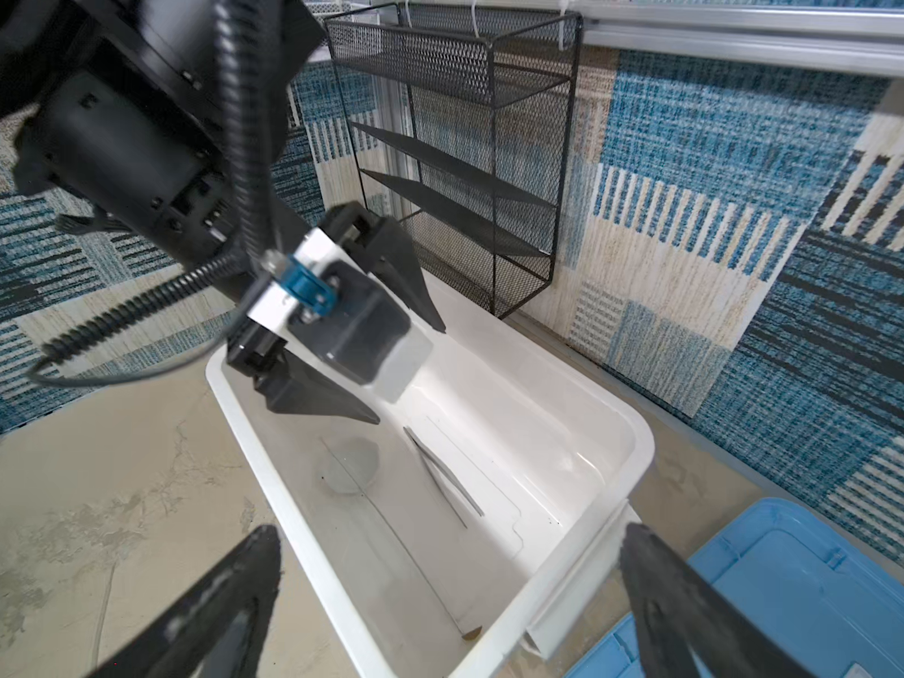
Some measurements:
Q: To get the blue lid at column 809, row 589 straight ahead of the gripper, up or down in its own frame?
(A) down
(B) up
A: (A) down
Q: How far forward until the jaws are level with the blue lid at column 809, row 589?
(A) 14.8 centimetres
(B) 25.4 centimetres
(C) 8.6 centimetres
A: (A) 14.8 centimetres
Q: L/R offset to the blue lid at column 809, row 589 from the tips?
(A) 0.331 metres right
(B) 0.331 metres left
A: (A) 0.331 metres right
